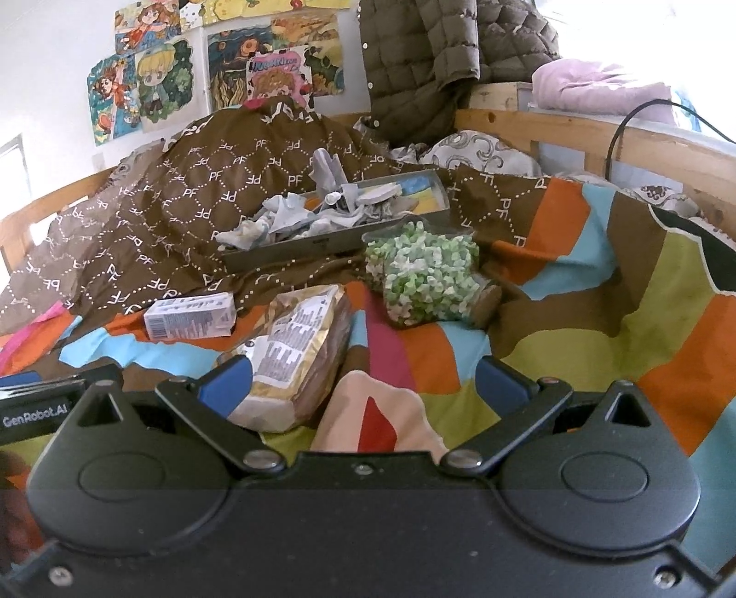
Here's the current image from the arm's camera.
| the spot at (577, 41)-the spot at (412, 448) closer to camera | spot at (412, 448) |
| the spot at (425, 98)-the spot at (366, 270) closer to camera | spot at (366, 270) |
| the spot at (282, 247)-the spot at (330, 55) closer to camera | spot at (282, 247) |
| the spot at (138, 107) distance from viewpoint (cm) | 102.8 |
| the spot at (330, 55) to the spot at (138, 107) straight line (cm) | 80.6 |
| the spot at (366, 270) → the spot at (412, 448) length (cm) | 24.1 |
